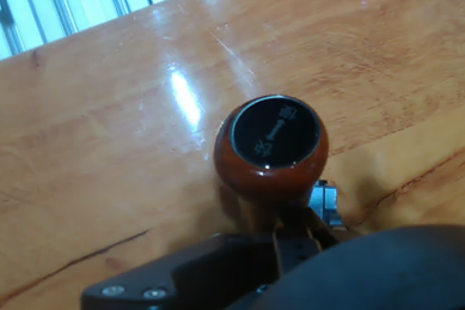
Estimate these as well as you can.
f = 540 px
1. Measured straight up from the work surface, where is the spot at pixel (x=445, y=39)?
0 mm.
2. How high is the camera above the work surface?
429 mm.
